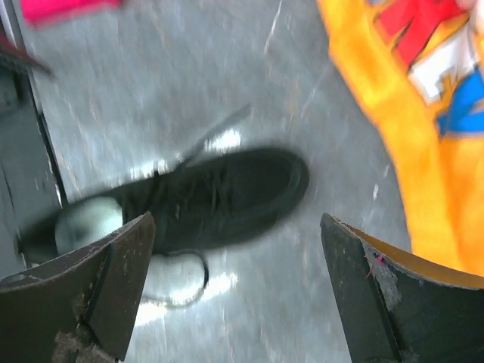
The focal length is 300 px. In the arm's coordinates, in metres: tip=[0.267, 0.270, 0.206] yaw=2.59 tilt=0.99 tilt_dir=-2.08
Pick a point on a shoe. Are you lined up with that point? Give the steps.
Shoe: at (219, 202)
Spot straight below the gripper: (247, 221)
Gap right in the picture ≈ -0.024 m
Gap up in the picture ≈ 0.017 m
Picture right, in the arm's axes = (cos(yaw), sin(yaw)) = (cos(2.59), sin(2.59)) = (-0.852, 0.524)
Picture up, in the arm's axes = (-sin(yaw), cos(yaw)) = (-0.524, -0.852)
Move = gap right × picture right + gap up × picture up = -0.024 × (-0.852, 0.524) + 0.017 × (-0.524, -0.852) = (0.012, -0.027) m
Goal = tip + move = (0.267, 0.270) + (0.012, -0.027) = (0.279, 0.243) m
Length of the move = √(0.012² + (-0.027)²) = 0.030 m
Lined up (within 0.02 m)? 0.030 ≥ 0.02, so no
